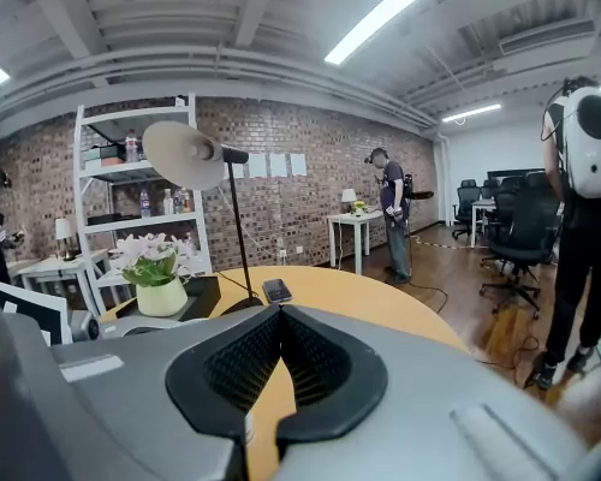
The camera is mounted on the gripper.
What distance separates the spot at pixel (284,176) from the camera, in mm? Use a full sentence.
The distance between the lens and the spot at pixel (284,176) is 2078 mm.
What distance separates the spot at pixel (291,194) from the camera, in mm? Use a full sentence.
Along the camera's viewing axis, the spot at pixel (291,194) is 2161 mm out.
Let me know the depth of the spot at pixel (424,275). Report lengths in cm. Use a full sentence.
The z-distance from the camera to the spot at pixel (424,275) is 203.7 cm.
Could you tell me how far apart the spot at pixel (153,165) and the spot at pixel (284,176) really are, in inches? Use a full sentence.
Measured point to point, the spot at pixel (153,165) and the spot at pixel (284,176) are 76.8 in apart.
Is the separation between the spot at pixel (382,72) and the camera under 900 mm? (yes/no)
no
